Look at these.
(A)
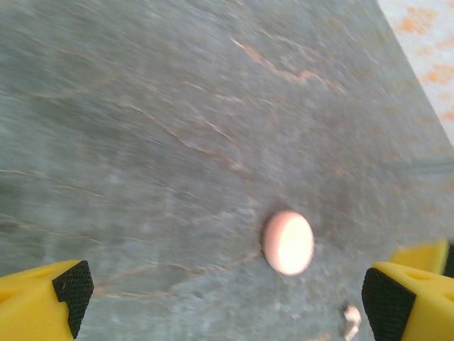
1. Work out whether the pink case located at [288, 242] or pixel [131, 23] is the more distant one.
The pink case located at [288, 242]
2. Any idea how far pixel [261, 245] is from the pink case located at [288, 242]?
Roughly 2.2 cm
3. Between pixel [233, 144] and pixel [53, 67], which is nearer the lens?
Pixel [53, 67]
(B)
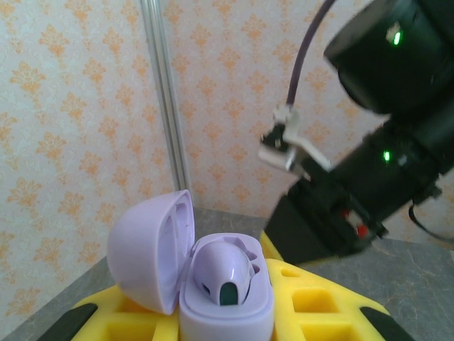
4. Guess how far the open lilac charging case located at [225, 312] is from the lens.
Roughly 5.3 cm
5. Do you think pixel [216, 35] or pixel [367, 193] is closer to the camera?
Pixel [367, 193]
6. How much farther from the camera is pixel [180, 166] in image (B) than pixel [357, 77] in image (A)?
47.9 cm
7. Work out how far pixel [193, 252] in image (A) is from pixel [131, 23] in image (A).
Roughly 14.8 cm
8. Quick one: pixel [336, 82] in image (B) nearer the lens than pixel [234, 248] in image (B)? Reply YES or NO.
NO
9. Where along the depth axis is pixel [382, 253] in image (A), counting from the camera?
Roughly 37.1 cm
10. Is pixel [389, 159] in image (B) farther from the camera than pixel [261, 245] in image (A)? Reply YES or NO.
NO
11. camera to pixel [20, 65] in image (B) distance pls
Roughly 47.1 cm
